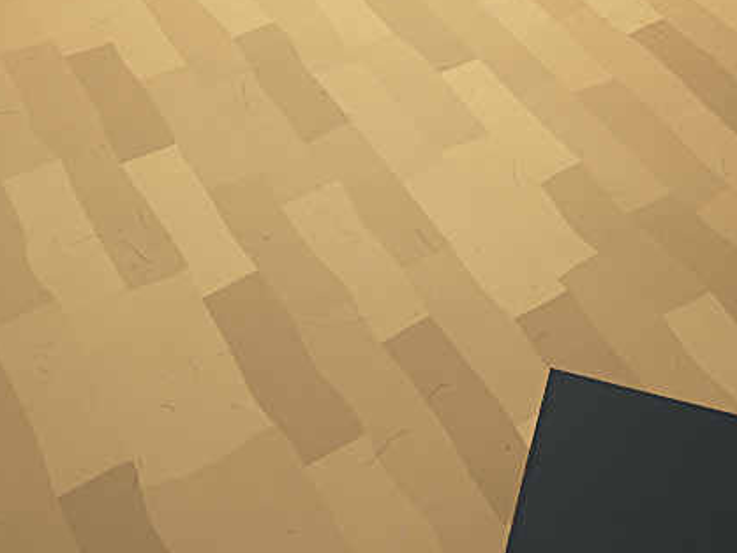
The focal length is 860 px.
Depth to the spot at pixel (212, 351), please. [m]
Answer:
0.240 meters.
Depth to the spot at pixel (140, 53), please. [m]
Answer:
0.312 meters.
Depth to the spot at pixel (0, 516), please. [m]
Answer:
0.216 meters.
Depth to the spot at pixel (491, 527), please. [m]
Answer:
0.207 meters.
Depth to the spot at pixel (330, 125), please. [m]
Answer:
0.288 meters.
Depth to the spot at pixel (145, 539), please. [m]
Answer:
0.210 meters.
